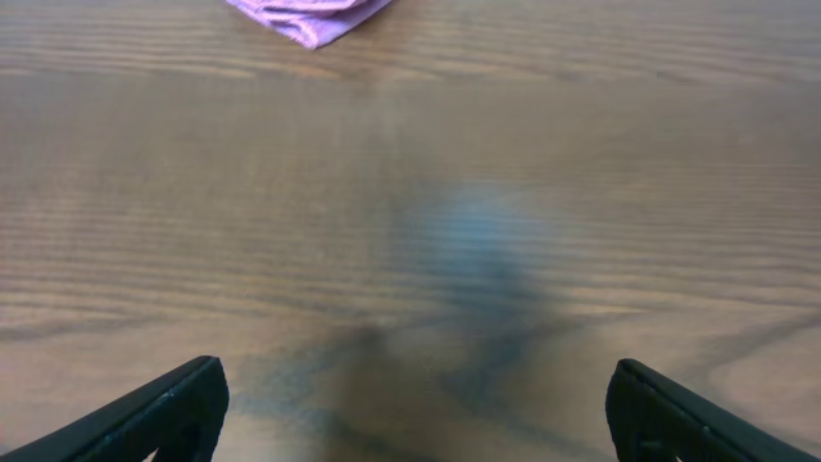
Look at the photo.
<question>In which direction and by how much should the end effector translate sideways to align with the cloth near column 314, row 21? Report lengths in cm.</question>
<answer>7.4 cm left</answer>
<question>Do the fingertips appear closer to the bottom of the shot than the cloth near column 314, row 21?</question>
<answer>yes</answer>
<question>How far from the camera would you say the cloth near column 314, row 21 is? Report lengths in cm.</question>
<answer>30.9 cm</answer>
